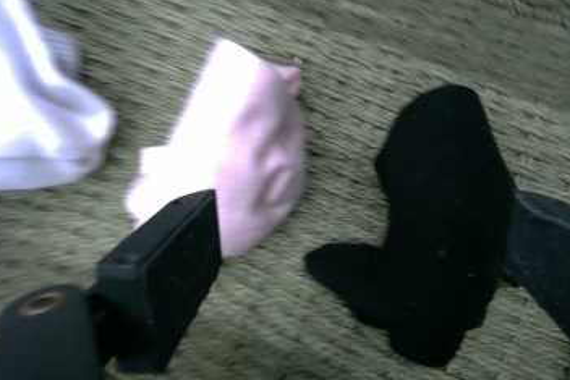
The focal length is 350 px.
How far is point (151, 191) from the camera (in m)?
0.14
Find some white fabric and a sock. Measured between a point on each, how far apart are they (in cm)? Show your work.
White fabric: pixel (52, 120), depth: about 15.2 cm
Sock: pixel (232, 151), depth: about 13.5 cm
Gap in the image plane: about 8.5 cm
Depth gap = 15.2 - 13.5 = 1.7 cm
Total distance = sqrt(gap in the image plane^2 + depth gap^2) = sqrt(8.5^2 + 1.7^2) = 8.7 cm
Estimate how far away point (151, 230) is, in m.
0.07
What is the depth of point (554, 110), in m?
0.18
